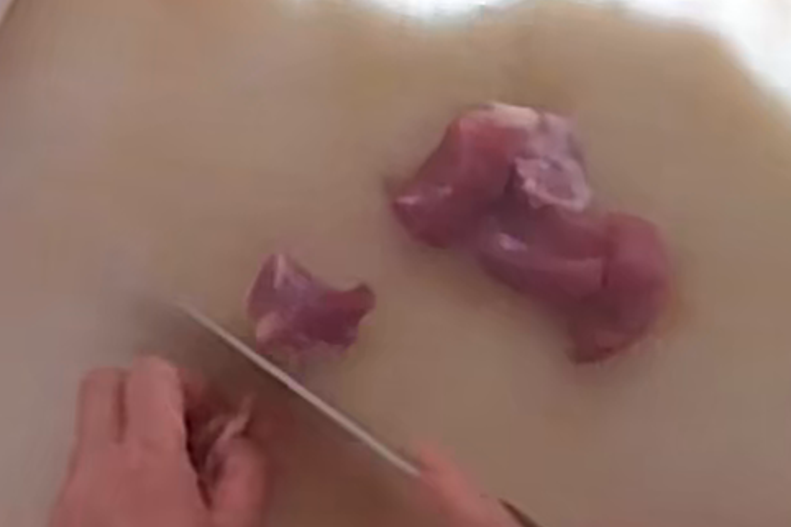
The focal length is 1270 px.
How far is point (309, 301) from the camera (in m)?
0.49
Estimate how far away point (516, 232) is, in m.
0.51
